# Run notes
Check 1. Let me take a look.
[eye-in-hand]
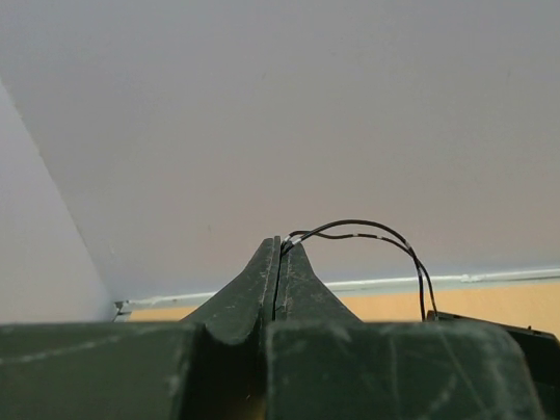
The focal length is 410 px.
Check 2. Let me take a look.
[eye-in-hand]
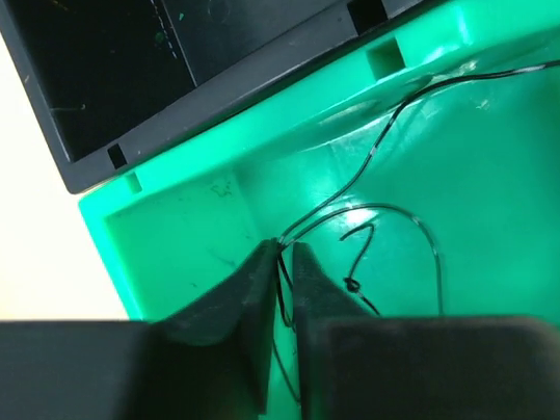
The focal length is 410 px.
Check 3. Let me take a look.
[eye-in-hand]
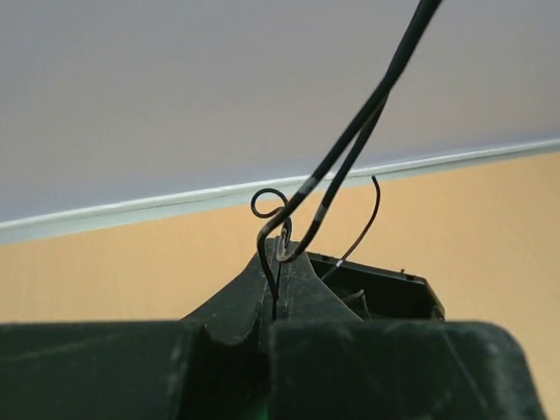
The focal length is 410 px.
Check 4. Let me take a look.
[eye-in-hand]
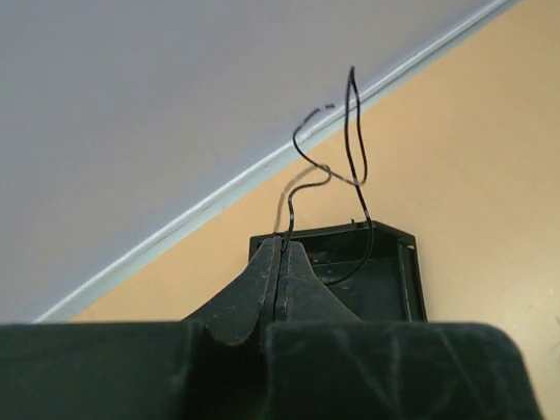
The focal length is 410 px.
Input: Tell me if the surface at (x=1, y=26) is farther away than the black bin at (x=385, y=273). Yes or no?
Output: No
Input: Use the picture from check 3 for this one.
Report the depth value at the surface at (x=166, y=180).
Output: Roughly 53.4 centimetres
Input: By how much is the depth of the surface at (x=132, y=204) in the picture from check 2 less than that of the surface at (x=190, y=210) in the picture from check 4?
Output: 46.7 centimetres
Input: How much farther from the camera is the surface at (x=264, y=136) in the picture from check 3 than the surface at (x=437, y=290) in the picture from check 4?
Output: 8.2 centimetres
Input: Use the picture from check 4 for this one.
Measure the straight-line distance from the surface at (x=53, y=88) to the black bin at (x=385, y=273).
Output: Roughly 39.4 centimetres
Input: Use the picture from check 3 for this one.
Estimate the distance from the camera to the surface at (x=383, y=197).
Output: Roughly 58.9 centimetres
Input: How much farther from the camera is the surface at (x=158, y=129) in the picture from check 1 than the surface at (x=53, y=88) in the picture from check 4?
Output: 17.7 centimetres
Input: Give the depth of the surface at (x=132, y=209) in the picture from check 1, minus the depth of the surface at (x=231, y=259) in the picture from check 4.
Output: 10.6 centimetres
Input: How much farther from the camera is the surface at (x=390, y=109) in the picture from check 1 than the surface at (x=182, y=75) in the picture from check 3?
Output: 10.3 centimetres
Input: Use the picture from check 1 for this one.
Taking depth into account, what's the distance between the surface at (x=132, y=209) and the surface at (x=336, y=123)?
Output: Roughly 34.4 centimetres
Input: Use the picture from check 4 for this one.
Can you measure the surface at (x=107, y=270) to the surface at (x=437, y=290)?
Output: Roughly 45.4 centimetres
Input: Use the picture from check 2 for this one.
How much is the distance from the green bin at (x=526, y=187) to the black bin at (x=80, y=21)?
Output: Roughly 17.9 centimetres
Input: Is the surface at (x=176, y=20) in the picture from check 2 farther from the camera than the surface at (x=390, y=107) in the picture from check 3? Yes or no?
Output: No
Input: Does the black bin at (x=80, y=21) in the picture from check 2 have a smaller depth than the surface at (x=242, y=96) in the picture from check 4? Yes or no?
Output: Yes
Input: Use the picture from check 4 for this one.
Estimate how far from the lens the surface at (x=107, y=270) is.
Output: Roughly 60.2 centimetres
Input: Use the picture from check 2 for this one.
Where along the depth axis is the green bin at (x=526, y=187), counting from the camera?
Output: Roughly 14.0 centimetres
